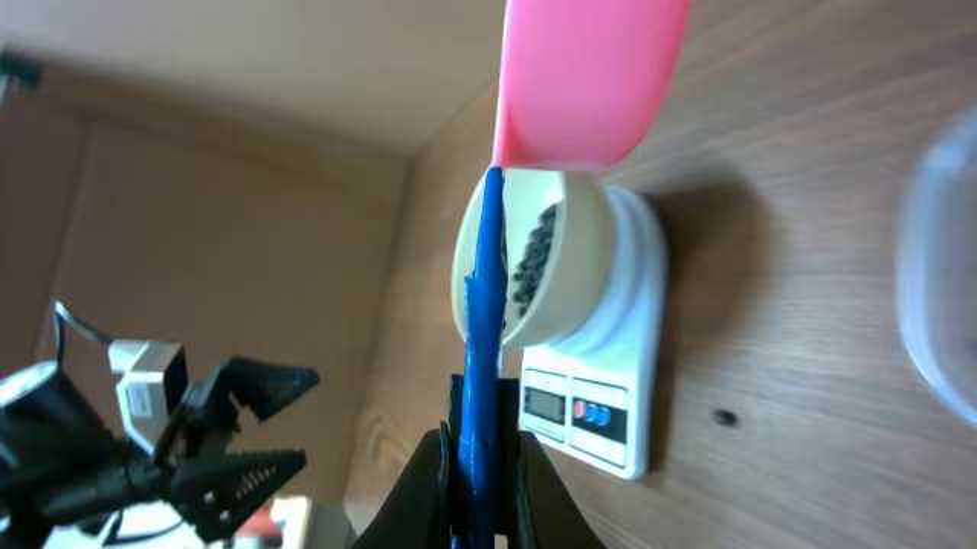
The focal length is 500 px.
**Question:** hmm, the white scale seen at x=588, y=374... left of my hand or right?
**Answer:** right

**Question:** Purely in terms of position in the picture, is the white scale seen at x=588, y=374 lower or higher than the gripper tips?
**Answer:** higher

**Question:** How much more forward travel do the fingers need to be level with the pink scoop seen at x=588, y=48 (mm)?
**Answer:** about 50 millimeters

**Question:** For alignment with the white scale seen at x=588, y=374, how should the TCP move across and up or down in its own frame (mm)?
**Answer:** 79 millimeters right, then 157 millimeters down

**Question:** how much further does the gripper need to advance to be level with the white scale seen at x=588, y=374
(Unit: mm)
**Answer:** about 242 millimeters

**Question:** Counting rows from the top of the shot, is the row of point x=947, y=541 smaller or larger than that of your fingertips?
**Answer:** larger

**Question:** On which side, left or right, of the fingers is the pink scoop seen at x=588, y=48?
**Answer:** right

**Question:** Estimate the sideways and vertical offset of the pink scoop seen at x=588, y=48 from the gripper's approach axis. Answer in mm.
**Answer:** 23 millimeters right, then 71 millimeters up

